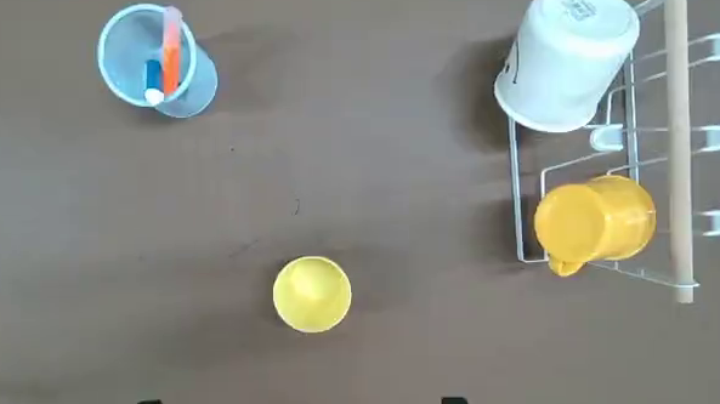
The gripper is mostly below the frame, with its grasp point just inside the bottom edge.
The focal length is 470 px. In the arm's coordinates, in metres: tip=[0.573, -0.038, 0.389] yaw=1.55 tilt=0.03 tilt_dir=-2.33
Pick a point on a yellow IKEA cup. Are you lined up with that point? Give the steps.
Yellow IKEA cup: at (600, 218)
Going straight down, the gripper lands at: (333, 261)
Offset right in the image: about 0.213 m
Offset up in the image: about 0.047 m
Image right, in the arm's axes = (cos(yaw), sin(yaw)) = (cos(1.55), sin(1.55)) = (0.021, 1.000)
Image up, in the arm's axes = (-sin(yaw), cos(yaw)) = (-1.000, 0.021)
Move = offset right * image right + offset up * image up = 0.213 * (0.021, 1.000) + 0.047 * (-1.000, 0.021) = (-0.043, 0.214) m
Goal = tip + move = (0.573, -0.038) + (-0.043, 0.214) = (0.530, 0.176) m
Length of the move = sqrt((-0.043)^2 + 0.214^2) = 0.218 m
Lined up (within 0.02 m)? 0.218 >= 0.02, so no
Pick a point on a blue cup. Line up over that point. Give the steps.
Blue cup: at (130, 39)
Going straight down, the gripper lands at: (333, 261)
Offset right in the image: about -0.193 m
Offset up in the image: about 0.217 m
Image right, in the arm's axes = (cos(yaw), sin(yaw)) = (cos(1.55), sin(1.55)) = (0.021, 1.000)
Image up, in the arm's axes = (-sin(yaw), cos(yaw)) = (-1.000, 0.021)
Move = offset right * image right + offset up * image up = -0.193 * (0.021, 1.000) + 0.217 * (-1.000, 0.021) = (-0.221, -0.188) m
Goal = tip + move = (0.573, -0.038) + (-0.221, -0.188) = (0.352, -0.226) m
Length of the move = sqrt((-0.221)^2 + (-0.188)^2) = 0.290 m
Already lined up (within 0.02 m)? 0.290 >= 0.02, so no
